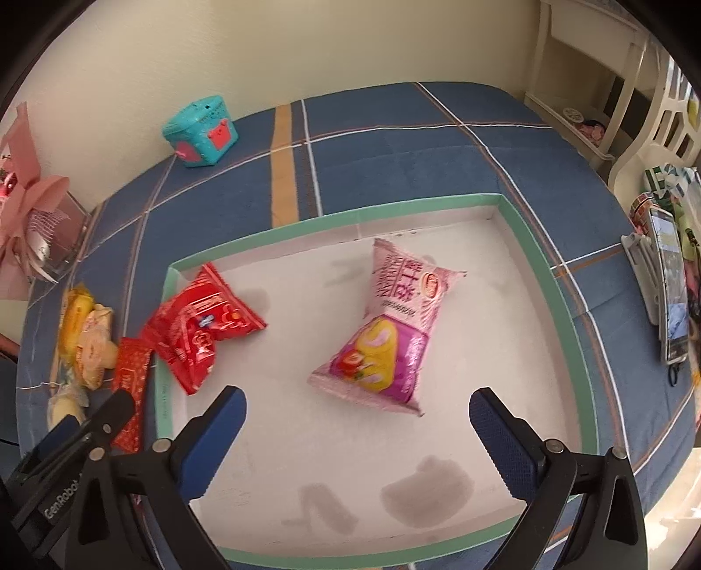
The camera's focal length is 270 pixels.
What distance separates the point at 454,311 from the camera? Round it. ~18 cm.
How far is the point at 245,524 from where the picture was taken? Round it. ~14 cm.
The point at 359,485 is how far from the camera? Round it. ~14 cm.
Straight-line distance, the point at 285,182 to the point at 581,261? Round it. ~30 cm.
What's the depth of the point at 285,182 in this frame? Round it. ~25 cm.
